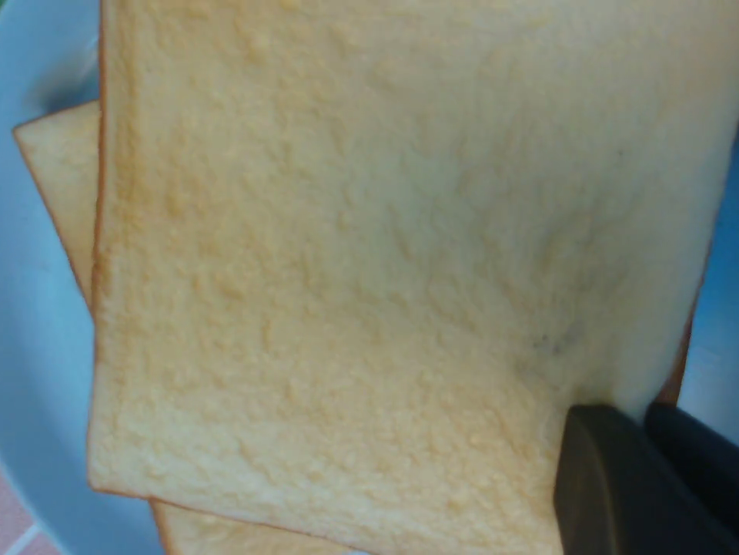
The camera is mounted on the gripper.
**Estimate how far from the lens the top toast slice located at (379, 270) is. Give it in m.**
around 0.118 m

**How far is pixel (657, 186) from where the picture was taken? Give it in m.**
around 0.108 m

**Depth of pixel (552, 86) from the viewer? Give it in m.**
around 0.110 m

**Does the gap between the lens and pixel (439, 332) exceed 0.2 m?**
no

**What depth does the camera see pixel (319, 108) at? Give it in m.**
around 0.116 m

